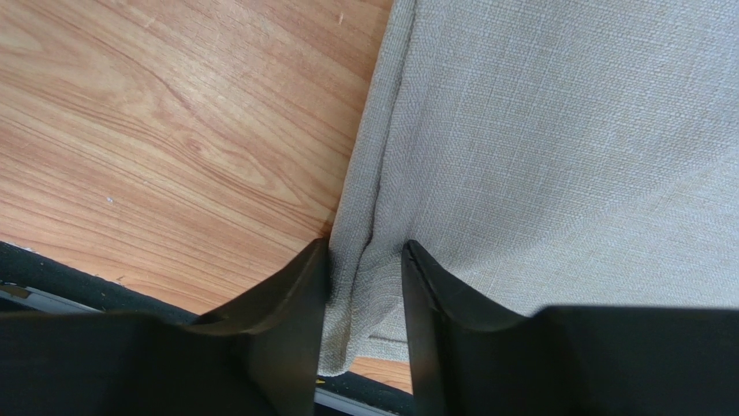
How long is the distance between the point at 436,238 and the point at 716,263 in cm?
12.0

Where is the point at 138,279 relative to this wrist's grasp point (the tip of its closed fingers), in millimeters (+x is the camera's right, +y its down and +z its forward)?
(-95, 14, 7)

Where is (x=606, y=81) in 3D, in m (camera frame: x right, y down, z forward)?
(0.079, -0.041, 0.120)

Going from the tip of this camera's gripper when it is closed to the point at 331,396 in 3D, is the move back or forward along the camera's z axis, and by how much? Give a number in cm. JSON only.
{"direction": "forward", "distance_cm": 4.6}

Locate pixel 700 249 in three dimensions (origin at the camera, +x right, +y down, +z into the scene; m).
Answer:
(0.137, 0.018, 0.150)

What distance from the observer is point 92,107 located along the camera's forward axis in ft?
0.413

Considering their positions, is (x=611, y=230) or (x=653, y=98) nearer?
(x=653, y=98)

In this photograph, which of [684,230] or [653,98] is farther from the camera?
[684,230]

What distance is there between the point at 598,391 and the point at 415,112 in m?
0.106

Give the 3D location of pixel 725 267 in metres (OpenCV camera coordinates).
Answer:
(0.152, 0.026, 0.155)

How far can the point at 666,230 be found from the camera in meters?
0.145

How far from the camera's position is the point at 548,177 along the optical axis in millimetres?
133

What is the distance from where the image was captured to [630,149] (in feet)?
0.420

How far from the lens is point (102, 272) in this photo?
0.507 ft

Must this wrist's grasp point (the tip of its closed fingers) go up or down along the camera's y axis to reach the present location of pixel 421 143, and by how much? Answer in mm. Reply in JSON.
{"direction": "up", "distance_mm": 39}

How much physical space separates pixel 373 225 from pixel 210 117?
69 millimetres

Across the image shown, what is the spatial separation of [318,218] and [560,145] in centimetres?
9.2

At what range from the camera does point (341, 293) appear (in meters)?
0.149

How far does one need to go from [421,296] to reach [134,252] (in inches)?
4.77

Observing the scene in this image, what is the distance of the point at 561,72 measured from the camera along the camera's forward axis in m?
0.120

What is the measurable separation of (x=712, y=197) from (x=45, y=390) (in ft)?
0.626

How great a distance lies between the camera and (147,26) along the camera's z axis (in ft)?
0.380

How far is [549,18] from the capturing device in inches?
4.50

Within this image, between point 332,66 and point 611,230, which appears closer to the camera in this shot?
point 332,66

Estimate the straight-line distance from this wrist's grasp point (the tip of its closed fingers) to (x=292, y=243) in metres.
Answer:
0.029
